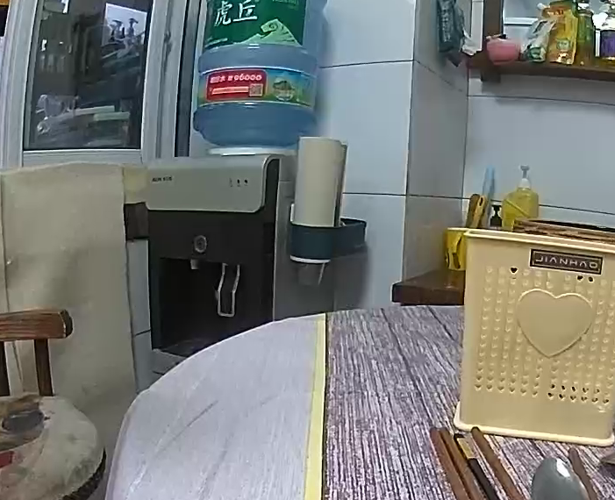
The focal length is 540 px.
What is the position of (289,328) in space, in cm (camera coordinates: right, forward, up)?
(-2.4, 69.6, -10.1)

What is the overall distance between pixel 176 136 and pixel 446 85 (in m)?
0.659

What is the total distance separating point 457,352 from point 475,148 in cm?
97.3

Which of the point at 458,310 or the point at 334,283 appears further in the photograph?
the point at 334,283

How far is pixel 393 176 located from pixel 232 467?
2.920 feet

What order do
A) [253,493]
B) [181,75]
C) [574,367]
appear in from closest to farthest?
[253,493] < [574,367] < [181,75]

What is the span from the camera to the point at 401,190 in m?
1.135

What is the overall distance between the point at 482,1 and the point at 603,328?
4.319ft

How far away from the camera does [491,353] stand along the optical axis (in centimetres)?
37.9

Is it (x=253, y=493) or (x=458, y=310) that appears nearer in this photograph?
(x=253, y=493)

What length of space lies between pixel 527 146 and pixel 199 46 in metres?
0.870

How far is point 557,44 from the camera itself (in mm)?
1213

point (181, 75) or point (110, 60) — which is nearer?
point (110, 60)

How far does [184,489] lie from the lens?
0.312m

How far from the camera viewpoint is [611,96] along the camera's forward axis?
122.7cm

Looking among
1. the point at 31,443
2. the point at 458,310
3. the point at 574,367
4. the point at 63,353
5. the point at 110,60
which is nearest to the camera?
the point at 574,367

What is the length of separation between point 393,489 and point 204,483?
122mm

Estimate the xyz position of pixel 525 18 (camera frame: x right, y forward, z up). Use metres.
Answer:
(0.564, 1.335, 0.683)

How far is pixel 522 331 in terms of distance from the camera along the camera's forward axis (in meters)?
0.368

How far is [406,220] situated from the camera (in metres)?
1.138

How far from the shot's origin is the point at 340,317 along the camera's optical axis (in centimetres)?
76.0

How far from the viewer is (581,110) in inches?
50.07

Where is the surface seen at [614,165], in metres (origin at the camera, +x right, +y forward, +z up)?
(0.776, 1.234, 0.258)
